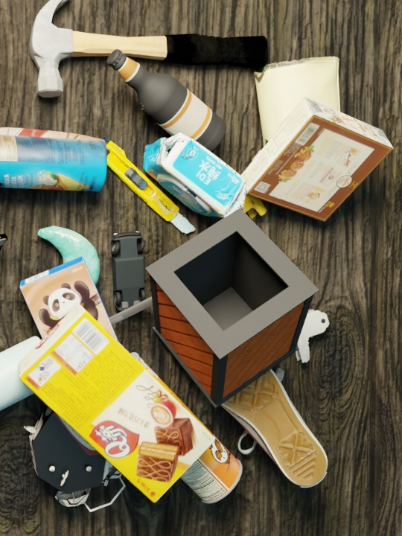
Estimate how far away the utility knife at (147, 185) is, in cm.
92.9
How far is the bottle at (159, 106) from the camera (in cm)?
88.6
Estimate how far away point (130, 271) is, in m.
0.894
